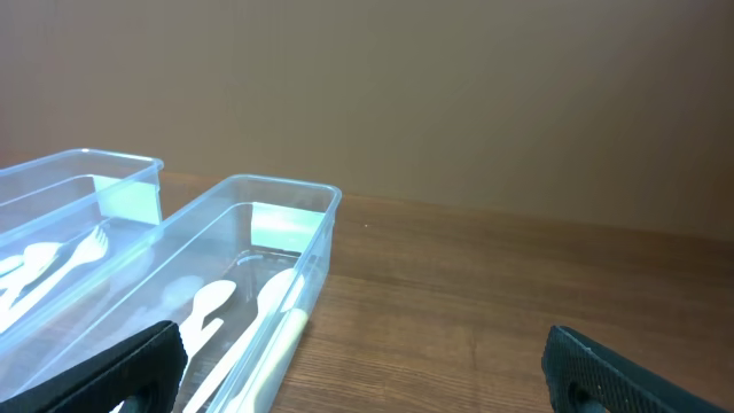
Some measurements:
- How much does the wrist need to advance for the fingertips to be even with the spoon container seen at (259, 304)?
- 21.9 cm.
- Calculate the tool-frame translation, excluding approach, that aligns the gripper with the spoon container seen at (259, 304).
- 10.3 cm to the left / 16.9 cm down.
